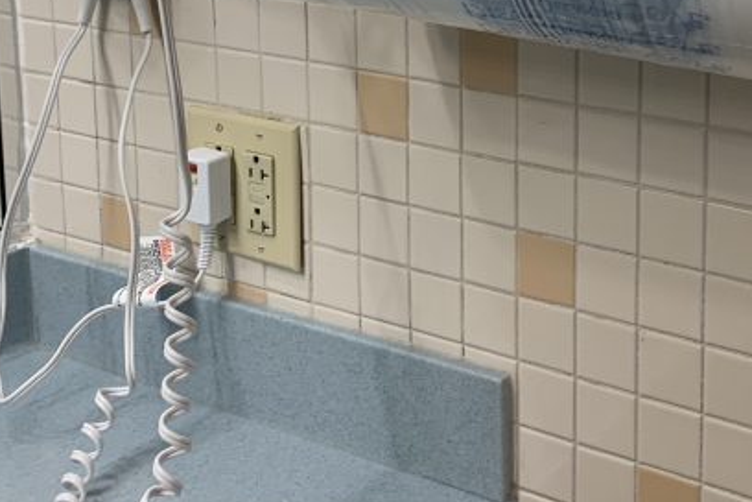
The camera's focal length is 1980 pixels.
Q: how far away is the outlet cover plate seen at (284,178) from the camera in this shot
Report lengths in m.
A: 1.415
